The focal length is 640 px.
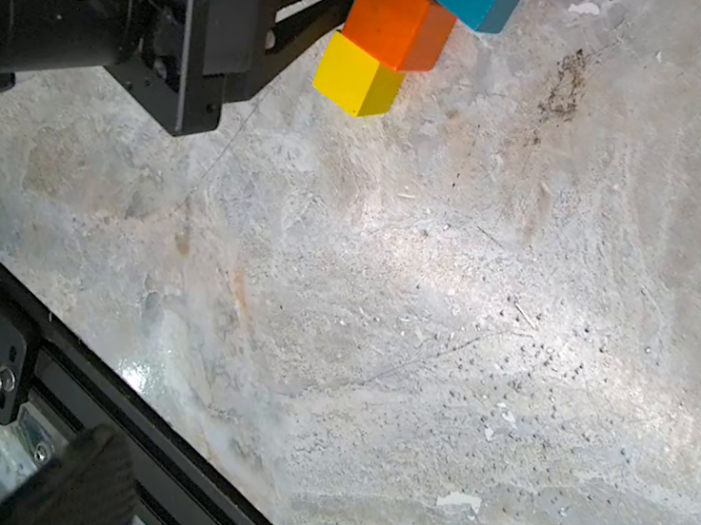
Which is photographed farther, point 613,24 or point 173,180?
point 173,180

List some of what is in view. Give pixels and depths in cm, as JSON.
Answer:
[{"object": "orange cube", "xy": [397, 18], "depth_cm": 22.9}]

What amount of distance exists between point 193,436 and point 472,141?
21.5 cm

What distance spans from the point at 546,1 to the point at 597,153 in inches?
2.23

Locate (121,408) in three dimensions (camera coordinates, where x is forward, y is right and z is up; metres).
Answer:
(0.396, -0.123, -0.071)

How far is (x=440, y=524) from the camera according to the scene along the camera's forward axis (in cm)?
29.6

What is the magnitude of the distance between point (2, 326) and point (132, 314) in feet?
0.32

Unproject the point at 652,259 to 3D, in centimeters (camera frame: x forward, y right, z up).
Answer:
(22.3, 11.0, 0.1)

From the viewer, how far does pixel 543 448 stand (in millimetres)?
263

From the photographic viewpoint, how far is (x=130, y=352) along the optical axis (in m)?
0.38

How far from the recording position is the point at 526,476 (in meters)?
0.27

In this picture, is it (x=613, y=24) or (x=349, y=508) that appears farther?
(x=349, y=508)

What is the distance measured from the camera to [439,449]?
0.29 m

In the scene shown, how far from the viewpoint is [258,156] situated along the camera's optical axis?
30.8cm

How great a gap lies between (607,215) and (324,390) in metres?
0.15

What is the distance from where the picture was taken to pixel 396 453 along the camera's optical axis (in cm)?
30.1

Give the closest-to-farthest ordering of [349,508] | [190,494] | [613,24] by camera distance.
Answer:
[613,24], [349,508], [190,494]

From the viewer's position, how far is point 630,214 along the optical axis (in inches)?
8.82
